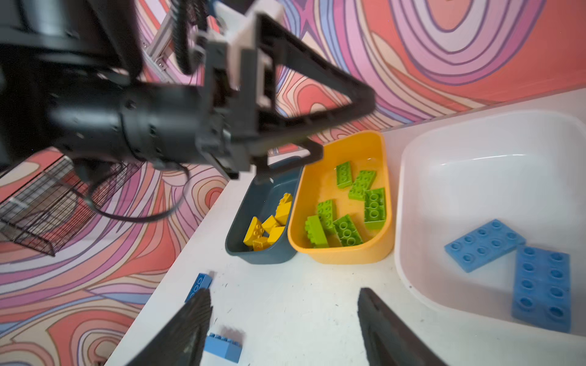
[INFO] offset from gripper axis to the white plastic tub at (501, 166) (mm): right: 307, down: 21
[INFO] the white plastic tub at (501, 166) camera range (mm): 282
